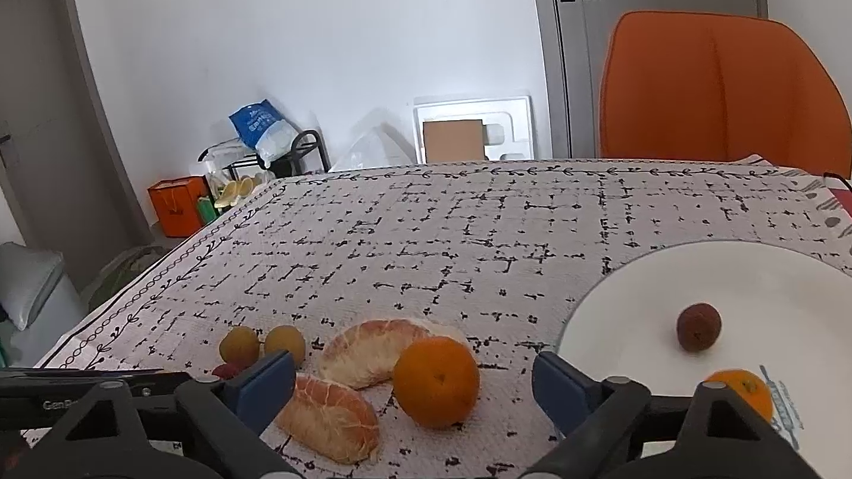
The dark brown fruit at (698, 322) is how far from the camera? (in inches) 7.3 in
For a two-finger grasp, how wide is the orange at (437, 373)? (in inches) 1.5 in
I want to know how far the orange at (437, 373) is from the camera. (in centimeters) 18.9 cm
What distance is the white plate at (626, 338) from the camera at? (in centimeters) 19.7 cm
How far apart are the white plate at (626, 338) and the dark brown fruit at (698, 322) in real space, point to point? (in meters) 0.040 m
